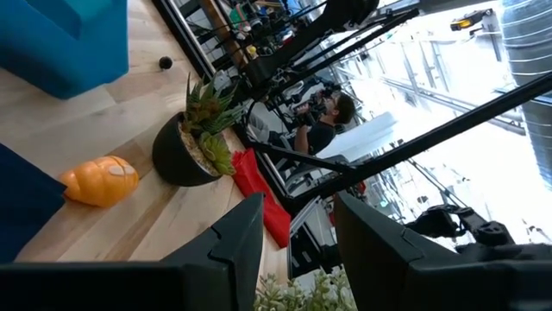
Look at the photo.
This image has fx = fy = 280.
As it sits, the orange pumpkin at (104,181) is 35 millimeters tall.
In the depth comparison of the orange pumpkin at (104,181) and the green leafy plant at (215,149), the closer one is the orange pumpkin.
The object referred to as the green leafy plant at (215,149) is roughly 63 millimeters long.
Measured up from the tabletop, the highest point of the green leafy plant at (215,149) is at 80 millimeters.
